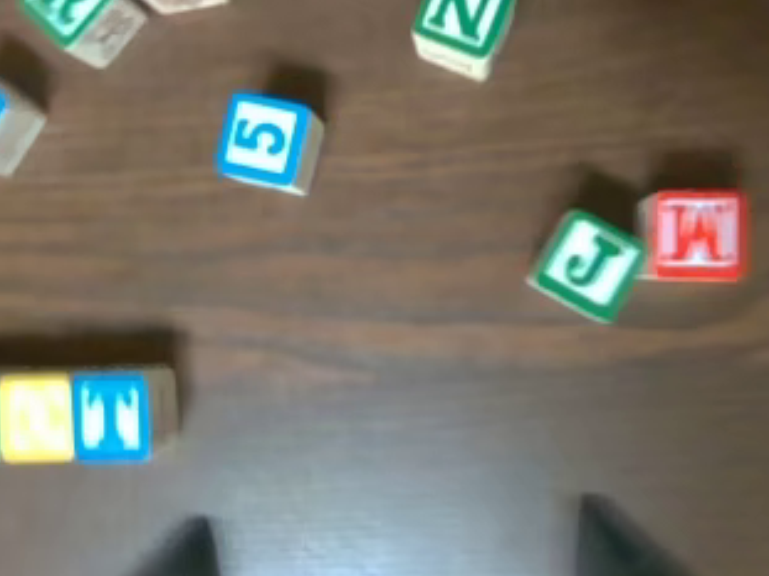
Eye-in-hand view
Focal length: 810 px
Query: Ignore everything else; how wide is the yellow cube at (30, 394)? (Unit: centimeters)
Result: 2.8 centimeters
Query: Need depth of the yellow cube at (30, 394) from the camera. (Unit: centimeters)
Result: 30.3 centimeters
